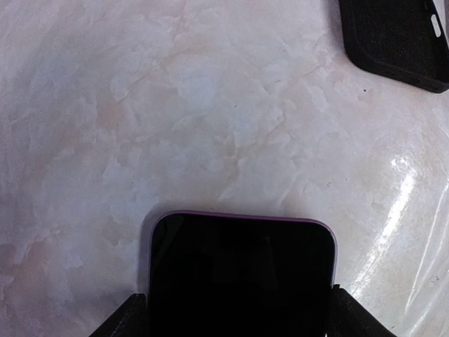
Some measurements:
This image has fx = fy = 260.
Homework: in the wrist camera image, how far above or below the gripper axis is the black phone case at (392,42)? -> up: 10.5 cm
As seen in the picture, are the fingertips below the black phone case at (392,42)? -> yes
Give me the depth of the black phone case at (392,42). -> 11.5 cm
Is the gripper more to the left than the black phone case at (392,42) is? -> yes
